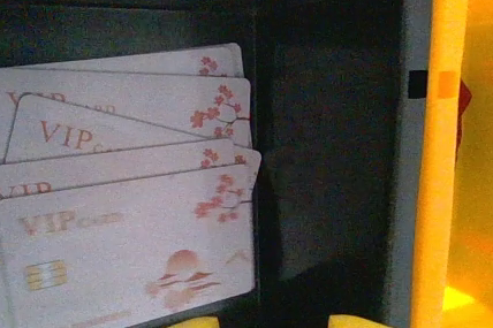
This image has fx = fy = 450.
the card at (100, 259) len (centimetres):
8.6
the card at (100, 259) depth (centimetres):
15.5
